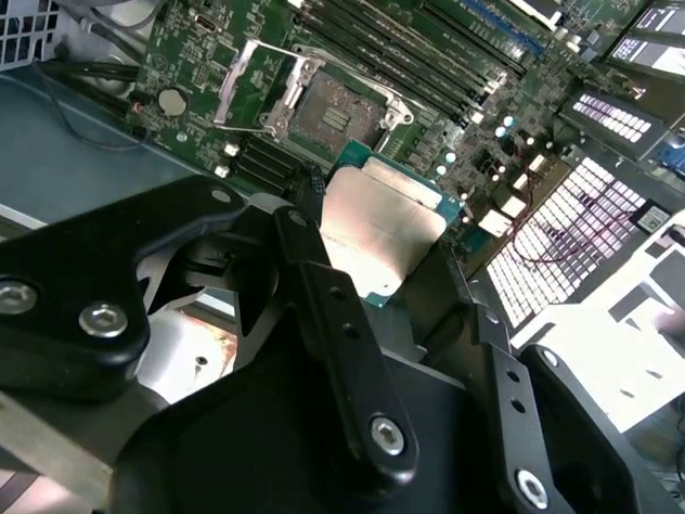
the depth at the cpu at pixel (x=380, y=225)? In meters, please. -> ~0.150 m
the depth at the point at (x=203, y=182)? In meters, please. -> ~0.110 m
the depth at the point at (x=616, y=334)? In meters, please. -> ~0.468 m
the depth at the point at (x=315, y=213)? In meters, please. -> ~0.130 m
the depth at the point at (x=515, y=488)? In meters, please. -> ~0.067 m
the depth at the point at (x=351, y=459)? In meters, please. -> ~0.060 m
